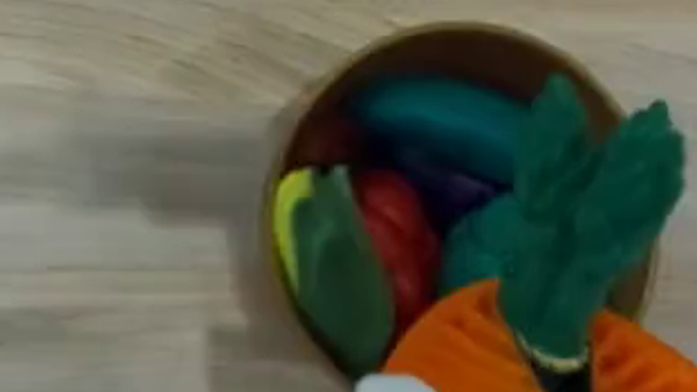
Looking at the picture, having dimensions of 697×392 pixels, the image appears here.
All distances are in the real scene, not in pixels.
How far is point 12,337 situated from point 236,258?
0.10 meters

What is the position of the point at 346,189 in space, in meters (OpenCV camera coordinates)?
(-0.001, -0.002, 0.254)

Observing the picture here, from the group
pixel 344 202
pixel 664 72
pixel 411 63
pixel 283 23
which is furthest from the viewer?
pixel 664 72

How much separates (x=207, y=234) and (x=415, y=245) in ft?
0.32

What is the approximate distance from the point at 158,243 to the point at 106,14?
0.328 feet

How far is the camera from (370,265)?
26.4cm

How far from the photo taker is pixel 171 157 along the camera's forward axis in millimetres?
353

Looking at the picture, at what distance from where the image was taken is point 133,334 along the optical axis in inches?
13.35

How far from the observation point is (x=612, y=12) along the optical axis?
1.340 feet

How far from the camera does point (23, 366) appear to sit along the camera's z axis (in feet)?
1.08

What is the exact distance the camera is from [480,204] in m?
0.31

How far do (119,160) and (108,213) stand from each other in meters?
0.02

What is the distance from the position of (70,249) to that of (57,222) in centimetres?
1.2

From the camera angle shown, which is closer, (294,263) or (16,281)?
(294,263)

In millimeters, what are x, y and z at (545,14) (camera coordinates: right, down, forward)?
(93, -85, 401)

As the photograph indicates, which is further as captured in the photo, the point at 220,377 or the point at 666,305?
the point at 666,305

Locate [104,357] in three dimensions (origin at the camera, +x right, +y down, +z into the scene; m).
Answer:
(-0.103, 0.068, 0.335)

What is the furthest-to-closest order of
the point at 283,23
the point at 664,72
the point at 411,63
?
the point at 664,72
the point at 283,23
the point at 411,63

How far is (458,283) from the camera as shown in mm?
293

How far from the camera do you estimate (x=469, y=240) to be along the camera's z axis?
0.30 meters

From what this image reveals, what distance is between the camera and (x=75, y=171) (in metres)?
0.34

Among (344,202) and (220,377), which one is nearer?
(344,202)

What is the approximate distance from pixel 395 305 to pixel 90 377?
0.443 ft
